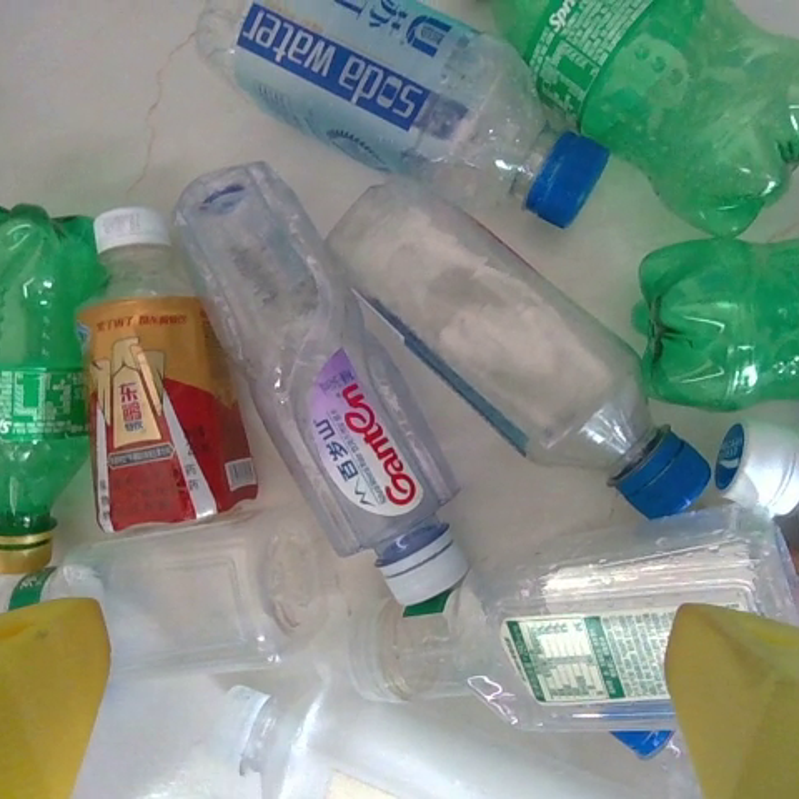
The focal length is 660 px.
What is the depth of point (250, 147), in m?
0.30
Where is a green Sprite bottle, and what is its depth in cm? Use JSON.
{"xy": [9, 383], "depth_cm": 26.7}
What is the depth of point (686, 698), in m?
0.09
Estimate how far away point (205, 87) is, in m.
0.30
